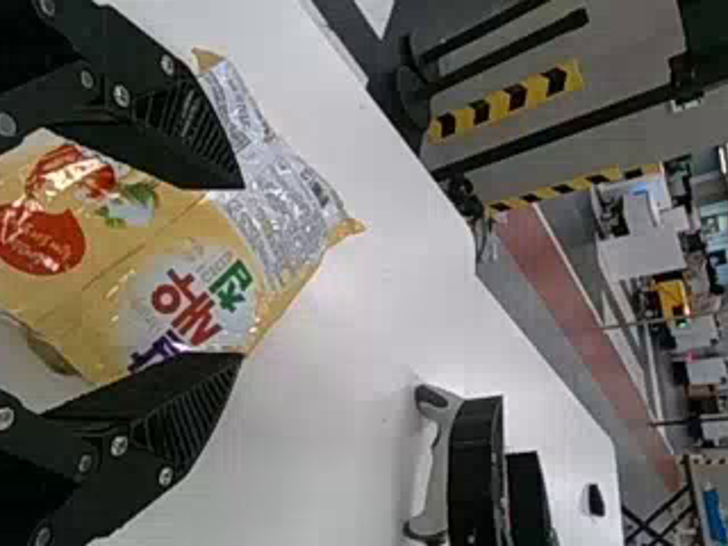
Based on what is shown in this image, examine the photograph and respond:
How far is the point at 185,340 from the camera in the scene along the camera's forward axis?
29.1 cm

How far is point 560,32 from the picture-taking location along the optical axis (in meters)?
1.901

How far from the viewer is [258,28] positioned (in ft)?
1.562

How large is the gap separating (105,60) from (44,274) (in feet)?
0.428

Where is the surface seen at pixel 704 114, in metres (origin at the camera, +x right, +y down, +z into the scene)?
(1.448, -0.675, 1.979)

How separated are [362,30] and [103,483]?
2318 millimetres

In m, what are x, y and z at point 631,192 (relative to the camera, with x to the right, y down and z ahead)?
(3.719, -1.127, 6.574)

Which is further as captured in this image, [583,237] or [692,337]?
[692,337]

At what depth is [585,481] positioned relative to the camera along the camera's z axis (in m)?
0.997

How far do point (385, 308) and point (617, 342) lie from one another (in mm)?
6306

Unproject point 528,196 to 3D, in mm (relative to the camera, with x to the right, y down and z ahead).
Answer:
(903, -418, 2635)

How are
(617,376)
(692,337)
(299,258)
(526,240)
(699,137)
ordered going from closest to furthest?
(299,258), (699,137), (526,240), (617,376), (692,337)

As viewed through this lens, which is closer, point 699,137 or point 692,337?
point 699,137

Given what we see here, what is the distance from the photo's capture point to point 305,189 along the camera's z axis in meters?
0.376

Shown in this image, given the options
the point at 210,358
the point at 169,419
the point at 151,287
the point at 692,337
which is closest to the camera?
the point at 169,419

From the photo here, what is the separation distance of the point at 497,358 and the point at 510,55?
1751 mm

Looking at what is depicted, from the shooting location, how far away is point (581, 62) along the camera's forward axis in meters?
2.116

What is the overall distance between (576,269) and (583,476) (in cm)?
446.3

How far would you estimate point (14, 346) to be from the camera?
27.7cm

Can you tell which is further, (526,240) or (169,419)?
(526,240)

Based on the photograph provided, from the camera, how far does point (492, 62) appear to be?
2119 mm

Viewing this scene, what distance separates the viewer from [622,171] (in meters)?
2.323

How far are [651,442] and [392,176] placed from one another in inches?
282.86
